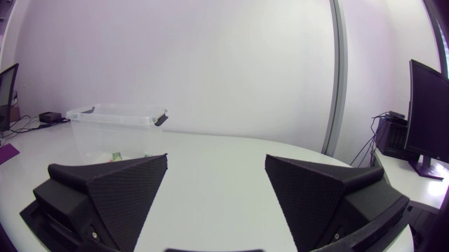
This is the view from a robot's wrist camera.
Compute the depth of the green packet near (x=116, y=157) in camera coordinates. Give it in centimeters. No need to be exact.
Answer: 34
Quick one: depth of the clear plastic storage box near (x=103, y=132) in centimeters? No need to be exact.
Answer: 31
